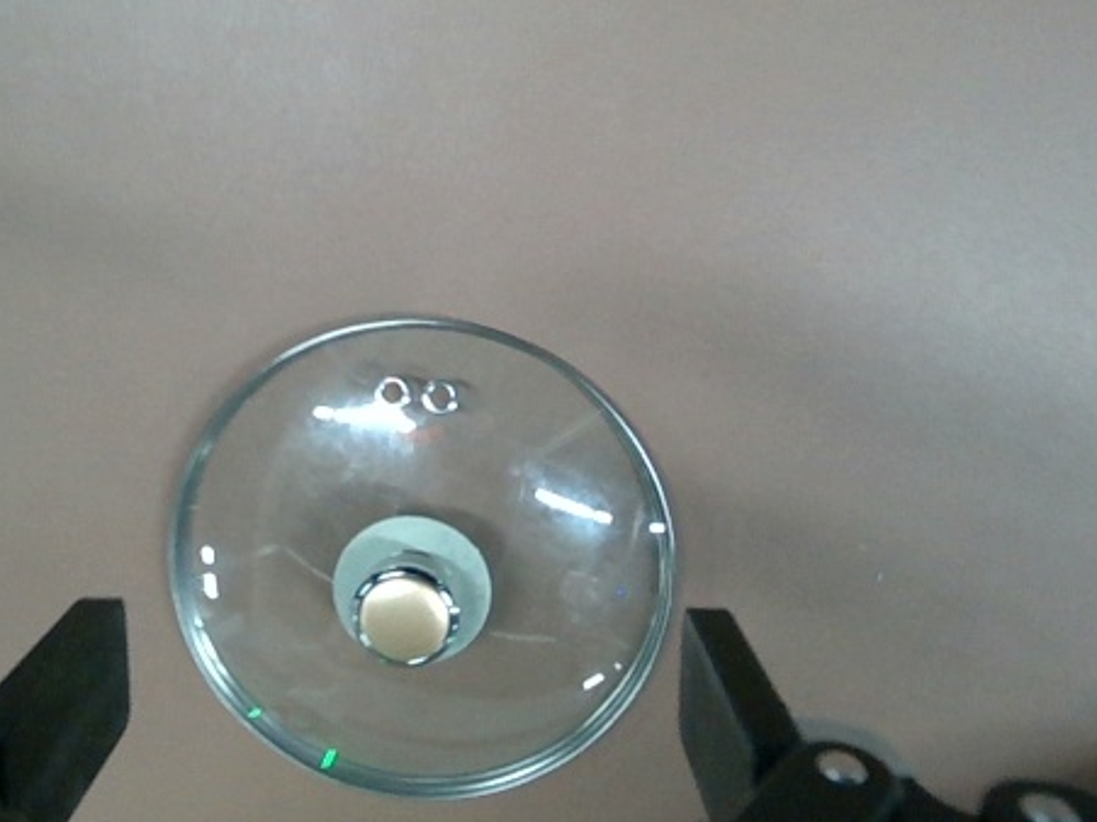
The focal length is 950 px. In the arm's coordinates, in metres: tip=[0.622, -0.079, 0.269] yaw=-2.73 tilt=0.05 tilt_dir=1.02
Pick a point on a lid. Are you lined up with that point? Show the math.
Lid: at (531, 463)
Spot straight below the gripper: (465, 368)
Gap right in the image ~ 0.030 m
Gap up in the image ~ -0.046 m
Image right, in the arm's axes = (cos(yaw), sin(yaw)) = (cos(-2.73), sin(-2.73)) = (-0.916, -0.400)
Image up, in the arm's axes = (-sin(yaw), cos(yaw)) = (0.400, -0.916)
Move = gap right * image right + gap up * image up = 0.030 * (-0.916, -0.400) + (-0.046) * (0.400, -0.916) = (-0.046, 0.030) m
New position = tip + move = (0.622, -0.079) + (-0.046, 0.030) = (0.576, -0.049) m
Distance to move = sqrt((-0.046)**2 + 0.030**2) = 0.055 m
Lined up (within 0.02 m)? 0.055 >= 0.02, so no
